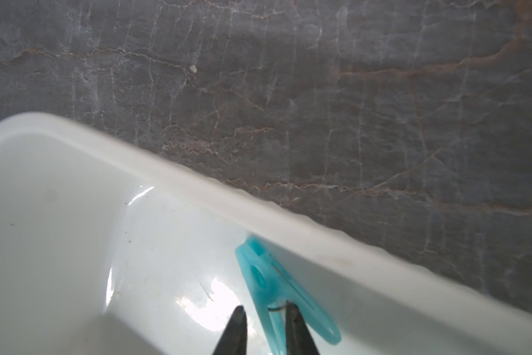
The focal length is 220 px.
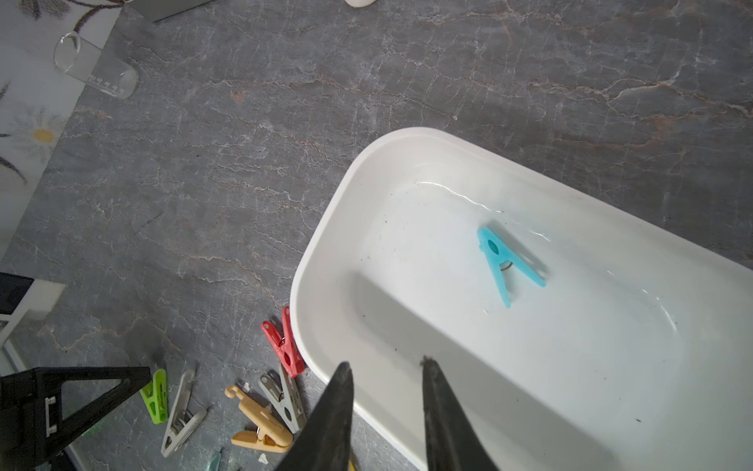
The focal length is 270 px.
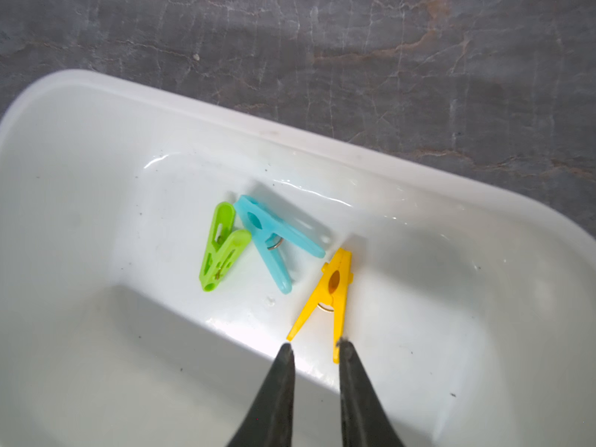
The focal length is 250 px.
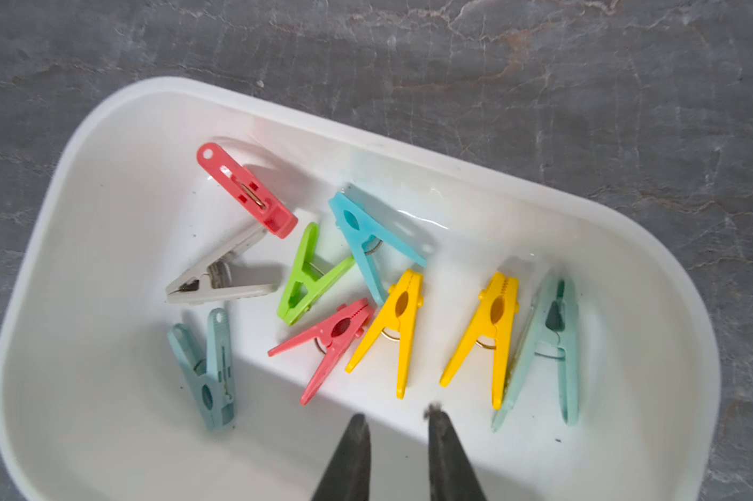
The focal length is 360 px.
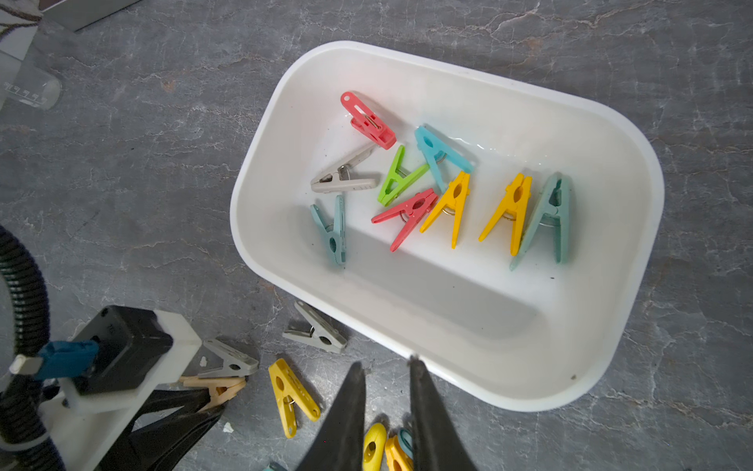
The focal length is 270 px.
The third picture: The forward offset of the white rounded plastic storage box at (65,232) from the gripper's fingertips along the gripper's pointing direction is 0.06 metres.
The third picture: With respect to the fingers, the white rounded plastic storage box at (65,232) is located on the left.
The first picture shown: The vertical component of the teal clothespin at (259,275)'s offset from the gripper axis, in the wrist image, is 0.01 metres up.
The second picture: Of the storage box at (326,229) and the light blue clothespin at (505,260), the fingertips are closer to the storage box.
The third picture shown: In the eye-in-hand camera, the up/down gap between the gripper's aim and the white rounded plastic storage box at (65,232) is 0.02 metres up.
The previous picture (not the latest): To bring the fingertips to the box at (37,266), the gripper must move 0.14 metres left, 0.01 metres up and 0.06 metres forward.
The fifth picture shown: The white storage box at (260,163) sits 0.19 metres from the camera.
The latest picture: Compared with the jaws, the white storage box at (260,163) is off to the left.
